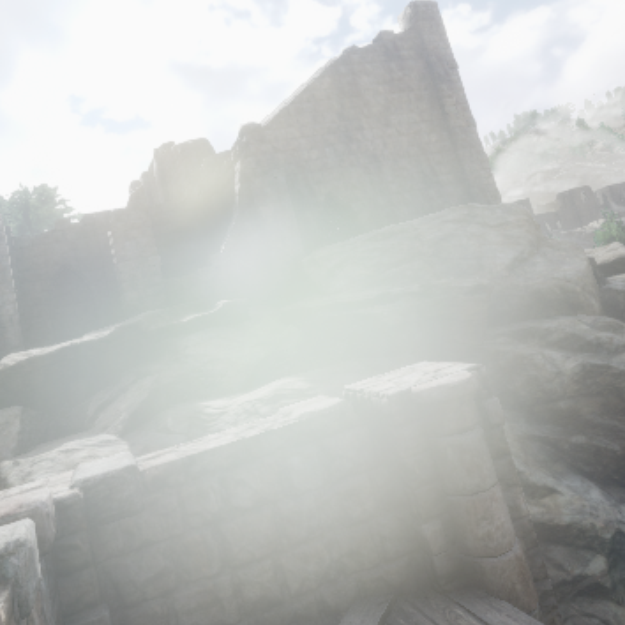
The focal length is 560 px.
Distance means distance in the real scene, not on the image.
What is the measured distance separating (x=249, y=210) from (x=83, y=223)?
24.9ft

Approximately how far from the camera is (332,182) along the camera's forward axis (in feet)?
71.6

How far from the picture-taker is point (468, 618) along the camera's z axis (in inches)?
252

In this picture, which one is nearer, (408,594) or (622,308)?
(408,594)

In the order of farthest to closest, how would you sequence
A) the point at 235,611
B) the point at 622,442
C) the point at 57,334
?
the point at 57,334 > the point at 622,442 > the point at 235,611

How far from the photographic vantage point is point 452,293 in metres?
14.5

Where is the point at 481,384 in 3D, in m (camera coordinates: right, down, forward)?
(1.88, 0.75, 7.19)

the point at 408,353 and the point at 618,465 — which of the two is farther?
the point at 408,353

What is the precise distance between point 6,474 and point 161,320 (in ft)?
21.4

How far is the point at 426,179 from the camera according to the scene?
23666mm

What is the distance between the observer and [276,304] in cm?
2029

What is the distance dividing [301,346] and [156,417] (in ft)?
16.1

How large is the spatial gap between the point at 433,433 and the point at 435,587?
5.25 ft

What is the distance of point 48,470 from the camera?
10051 mm

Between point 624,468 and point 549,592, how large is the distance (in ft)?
23.8

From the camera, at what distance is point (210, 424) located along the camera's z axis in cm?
1212

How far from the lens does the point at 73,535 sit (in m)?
5.56

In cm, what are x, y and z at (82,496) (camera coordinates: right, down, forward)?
(-228, 178, 563)

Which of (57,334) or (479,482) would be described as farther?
(57,334)

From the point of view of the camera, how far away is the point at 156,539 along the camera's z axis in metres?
6.06

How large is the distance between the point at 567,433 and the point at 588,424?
0.50 m

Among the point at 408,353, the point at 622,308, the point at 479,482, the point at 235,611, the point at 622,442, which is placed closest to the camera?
the point at 235,611

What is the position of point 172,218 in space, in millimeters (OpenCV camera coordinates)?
(-6210, -4182, 23924)
